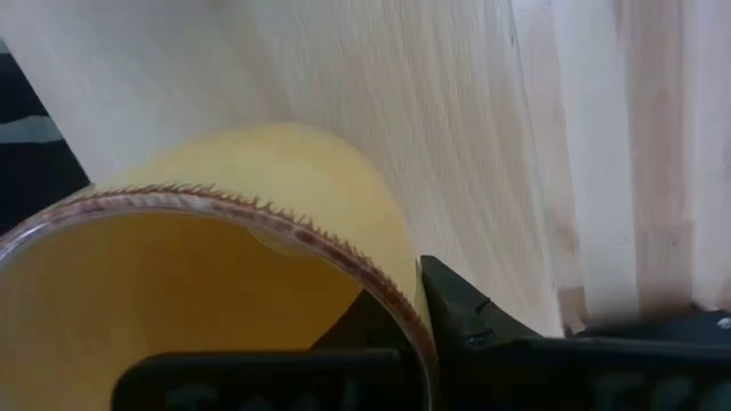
Say which is more distant from the camera: the spot at (648,178) or the spot at (374,66).
A: the spot at (648,178) B: the spot at (374,66)
Answer: A
Distance, the spot at (475,228) to the spot at (57,80)?
A: 20.0 cm B: 10.0 cm
Answer: A
Say the depth of the spot at (406,127).
A: 10.7 cm B: 7.2 cm C: 23.7 cm D: 15.9 cm
Answer: D
I want the one farther from the camera, the spot at (695,256) or the spot at (57,80).
A: the spot at (57,80) B: the spot at (695,256)
Answer: B
How far into the scene is the spot at (475,228), counting from the camera?
A: 1.9 cm B: 8.3 cm C: 4.0 cm D: 17.2 cm
Answer: D
Depth to the spot at (666,117), please.
A: 208.9 cm B: 53.3 cm C: 26.9 cm D: 105.5 cm
Answer: C
What is the true 3D distance from the spot at (666,117) to the spot at (695,256)?
A: 9.0 cm B: 25.9 cm C: 18.2 cm D: 12.8 cm
Answer: D
